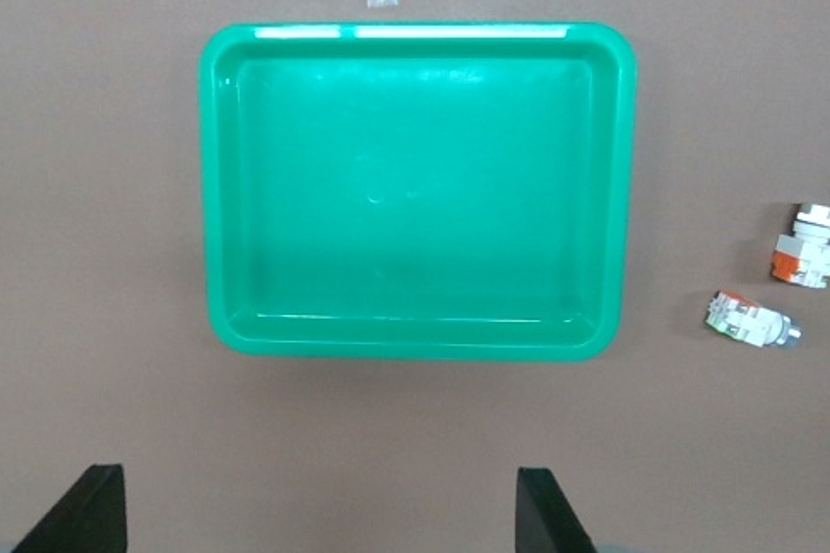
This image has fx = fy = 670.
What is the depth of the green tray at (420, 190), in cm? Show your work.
Physical size ≈ 33.1 cm
Edge pixels: (201, 191), (628, 191)
Size in the image = 628 − 201 = 427 px
Distance = focal length × physical size ÷ size in the image = 670 × 33.1 ÷ 427 = 51.9 cm
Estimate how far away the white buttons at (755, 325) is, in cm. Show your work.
Physical size ≈ 7.5 cm
Edge pixels: (709, 306), (794, 341)
Size in the image = √((794 − 709)² + (341 − 306)²) = 92 px
Distance = focal length × physical size ÷ size in the image = 670 × 7.5 ÷ 92 = 54.6 cm
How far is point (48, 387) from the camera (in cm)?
60.4
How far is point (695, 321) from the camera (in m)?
0.554
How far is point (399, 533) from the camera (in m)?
0.614
